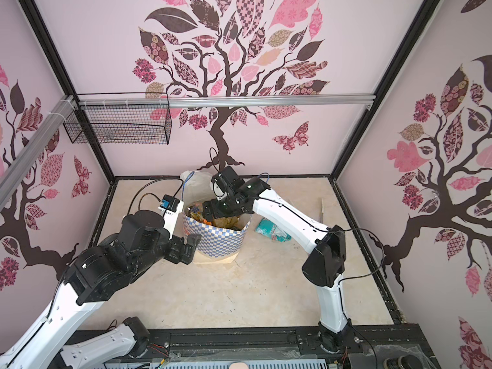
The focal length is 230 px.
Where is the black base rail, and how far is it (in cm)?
(360, 358), 74.0 cm
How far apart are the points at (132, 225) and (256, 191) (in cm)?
32.8
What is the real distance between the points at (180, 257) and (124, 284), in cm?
14.6
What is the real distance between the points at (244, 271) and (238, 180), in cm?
42.2
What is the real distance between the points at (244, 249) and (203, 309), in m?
0.280
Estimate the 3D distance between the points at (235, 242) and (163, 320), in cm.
36.9
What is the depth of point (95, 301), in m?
0.388
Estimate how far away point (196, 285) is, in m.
0.889
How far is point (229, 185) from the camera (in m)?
0.657
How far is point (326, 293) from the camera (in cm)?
57.9
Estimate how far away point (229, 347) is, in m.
0.768
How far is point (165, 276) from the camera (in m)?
0.912
